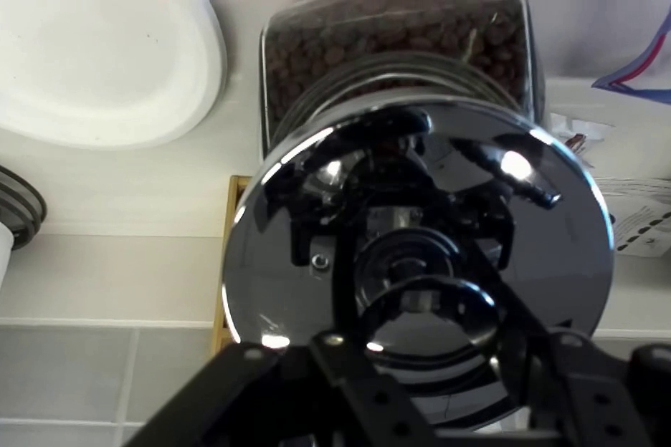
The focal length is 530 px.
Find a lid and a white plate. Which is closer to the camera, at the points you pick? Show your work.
Lid: at (421, 178), depth ≈ 17.5 cm
White plate: at (93, 74), depth ≈ 37.1 cm
Comparison: 17.5 < 37.1
Answer: lid
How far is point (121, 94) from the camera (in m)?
0.388
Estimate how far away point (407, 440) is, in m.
0.084
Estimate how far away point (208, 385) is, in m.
0.106
